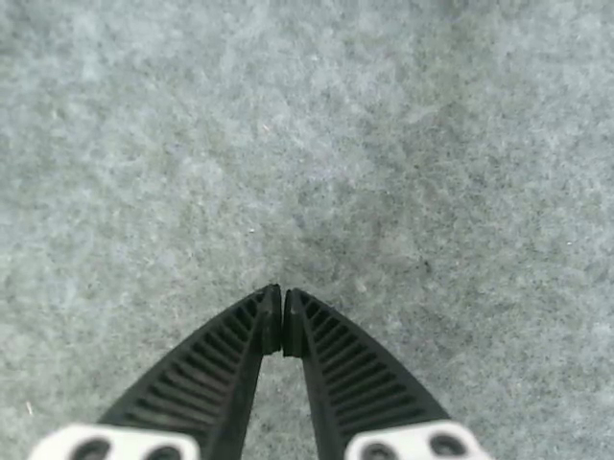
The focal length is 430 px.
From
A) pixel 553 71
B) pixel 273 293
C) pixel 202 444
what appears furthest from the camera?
pixel 553 71

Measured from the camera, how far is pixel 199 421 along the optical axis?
80 mm

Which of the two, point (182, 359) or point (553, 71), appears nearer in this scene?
point (182, 359)

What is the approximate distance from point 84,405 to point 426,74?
0.15 m

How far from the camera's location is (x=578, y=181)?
0.15 metres

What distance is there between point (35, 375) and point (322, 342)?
9.1 centimetres

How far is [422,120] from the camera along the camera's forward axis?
0.14 meters

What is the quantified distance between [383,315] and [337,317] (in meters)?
0.04

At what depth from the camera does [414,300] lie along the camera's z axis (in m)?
0.15

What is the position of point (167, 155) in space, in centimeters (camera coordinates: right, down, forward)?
(-4.6, -2.3, 13.3)

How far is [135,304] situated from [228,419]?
0.212 ft

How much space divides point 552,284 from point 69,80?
171mm

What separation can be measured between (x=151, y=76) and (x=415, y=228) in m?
0.10

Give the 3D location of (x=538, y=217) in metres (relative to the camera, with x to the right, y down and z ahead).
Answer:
(0.078, -0.005, 0.153)

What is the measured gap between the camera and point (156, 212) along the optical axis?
13.3 cm

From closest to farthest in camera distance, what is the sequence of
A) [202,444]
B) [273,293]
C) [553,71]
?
[202,444]
[273,293]
[553,71]

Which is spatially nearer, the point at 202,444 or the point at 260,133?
the point at 202,444

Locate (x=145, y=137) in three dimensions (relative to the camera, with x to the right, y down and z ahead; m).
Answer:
(-0.052, -0.028, 0.132)

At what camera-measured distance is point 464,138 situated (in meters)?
0.15

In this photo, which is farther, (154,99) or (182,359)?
(154,99)

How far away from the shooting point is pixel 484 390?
0.499 feet

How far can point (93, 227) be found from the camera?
13.1 cm

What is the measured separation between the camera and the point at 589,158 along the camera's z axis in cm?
15.4
